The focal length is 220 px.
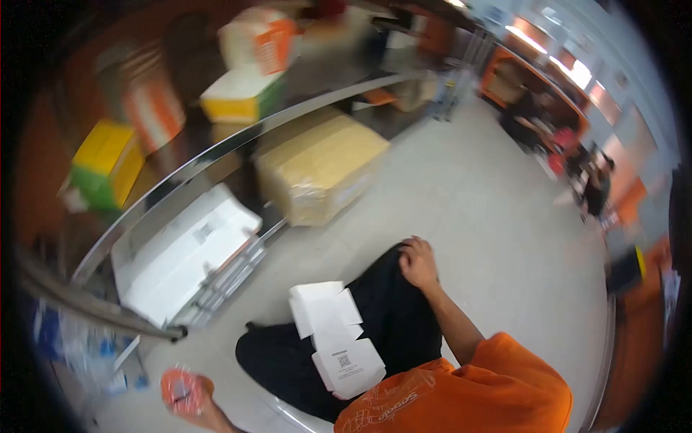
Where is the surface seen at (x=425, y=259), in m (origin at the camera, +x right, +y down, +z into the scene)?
(0.188, 0.101, 0.527)

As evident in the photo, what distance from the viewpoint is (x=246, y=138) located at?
34.9 centimetres

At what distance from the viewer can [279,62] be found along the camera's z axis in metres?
0.313

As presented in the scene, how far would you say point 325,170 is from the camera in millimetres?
548

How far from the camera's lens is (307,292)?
0.551 metres

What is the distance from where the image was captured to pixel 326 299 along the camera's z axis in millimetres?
555

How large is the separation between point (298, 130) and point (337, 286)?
18.07 inches

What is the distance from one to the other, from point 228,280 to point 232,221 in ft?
0.570

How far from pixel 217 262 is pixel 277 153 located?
0.998ft

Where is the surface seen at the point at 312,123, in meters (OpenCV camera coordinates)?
(-0.117, -0.294, 0.631)

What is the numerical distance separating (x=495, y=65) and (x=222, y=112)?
2.897m

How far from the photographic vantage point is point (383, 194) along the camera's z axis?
91.8 cm

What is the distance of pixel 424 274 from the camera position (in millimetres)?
507

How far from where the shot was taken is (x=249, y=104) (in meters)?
0.297

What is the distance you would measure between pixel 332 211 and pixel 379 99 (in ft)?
2.227

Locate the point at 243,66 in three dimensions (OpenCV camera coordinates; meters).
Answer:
(-0.202, -0.288, 0.308)

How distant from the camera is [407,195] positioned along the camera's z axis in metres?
0.981
